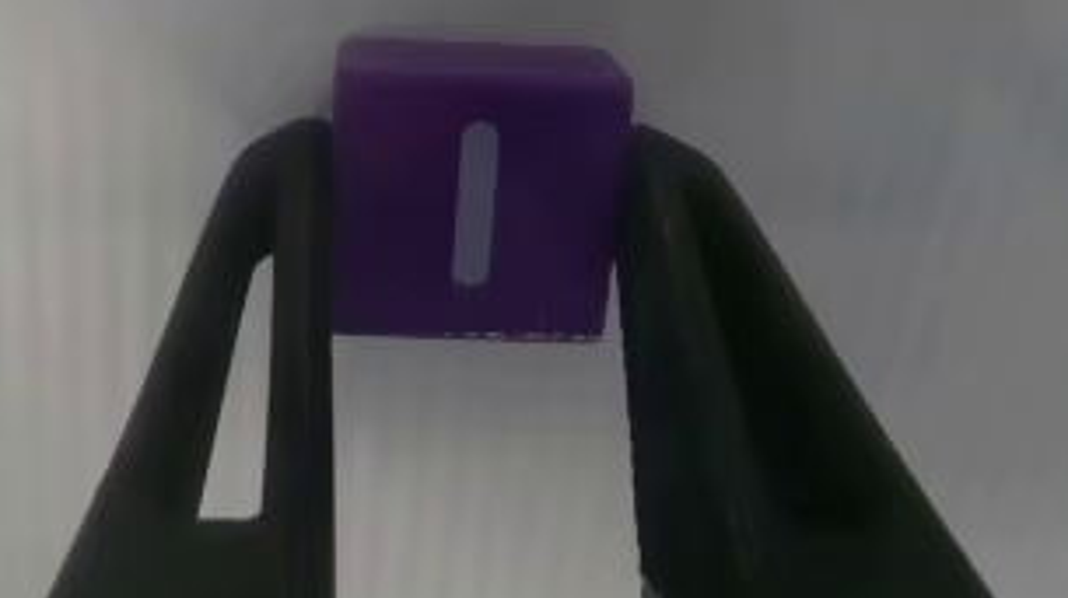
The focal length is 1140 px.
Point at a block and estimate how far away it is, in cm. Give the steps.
Pixel: (477, 127)
Opposite edges: (474, 335), (485, 48)
Size in the image = √((485 − 474)² + (335 − 48)²) = 287 px
Physical size ≈ 3.1 cm
Depth = focal length × physical size ÷ size in the image = 1140 × 3.1 ÷ 287 = 12.3 cm
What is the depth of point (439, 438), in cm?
13.9
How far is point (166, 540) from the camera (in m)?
0.077
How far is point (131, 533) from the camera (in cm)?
7.7
